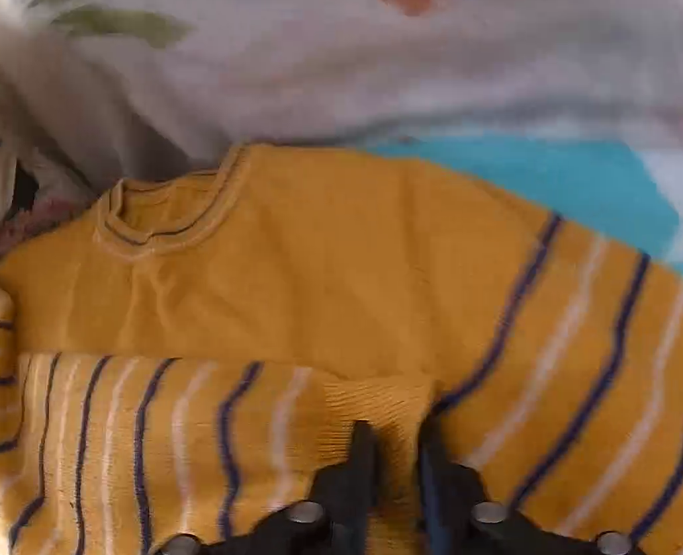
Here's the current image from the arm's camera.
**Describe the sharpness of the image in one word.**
Soft

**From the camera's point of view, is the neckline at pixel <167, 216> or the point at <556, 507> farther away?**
the neckline at pixel <167, 216>

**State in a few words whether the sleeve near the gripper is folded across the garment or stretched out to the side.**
Folded across the garment

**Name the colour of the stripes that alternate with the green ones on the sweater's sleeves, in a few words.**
No green stripes; they're navy and pale

